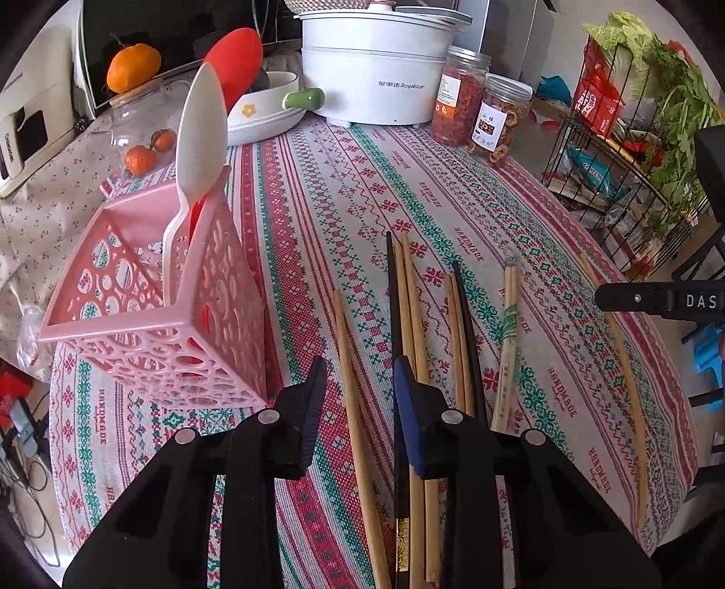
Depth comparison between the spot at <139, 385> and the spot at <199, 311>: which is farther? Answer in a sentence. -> Between the spot at <139, 385> and the spot at <199, 311>, the one lying at greater depth is the spot at <139, 385>.
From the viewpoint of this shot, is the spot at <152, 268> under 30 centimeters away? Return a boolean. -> True
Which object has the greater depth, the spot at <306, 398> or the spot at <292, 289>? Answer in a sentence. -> Of the spot at <306, 398> and the spot at <292, 289>, the more distant from the viewpoint is the spot at <292, 289>.
